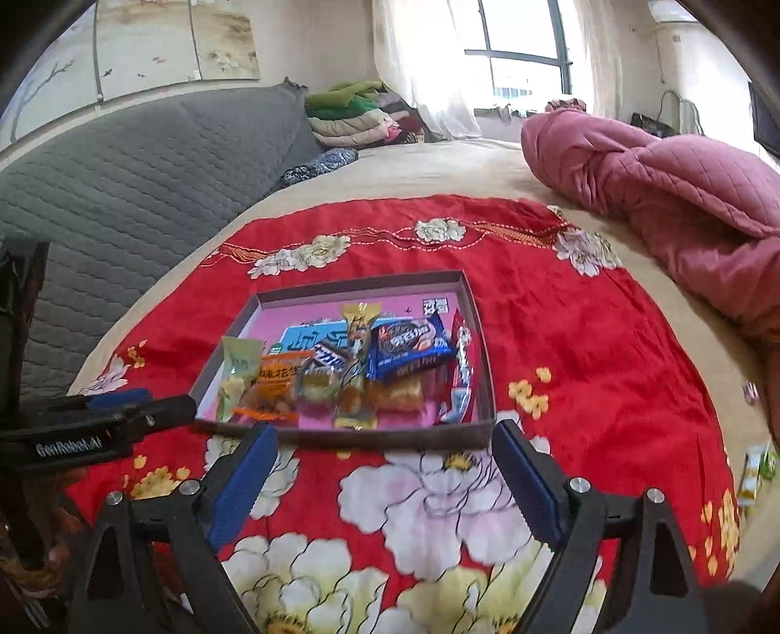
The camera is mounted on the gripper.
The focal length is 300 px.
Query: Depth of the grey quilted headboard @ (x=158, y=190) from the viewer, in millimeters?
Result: 608 millimeters
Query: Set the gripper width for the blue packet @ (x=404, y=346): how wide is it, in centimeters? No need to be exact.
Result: 7 centimeters
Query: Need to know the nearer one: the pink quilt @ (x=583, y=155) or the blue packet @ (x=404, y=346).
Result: the blue packet
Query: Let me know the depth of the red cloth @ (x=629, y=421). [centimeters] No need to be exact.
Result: 20 centimeters
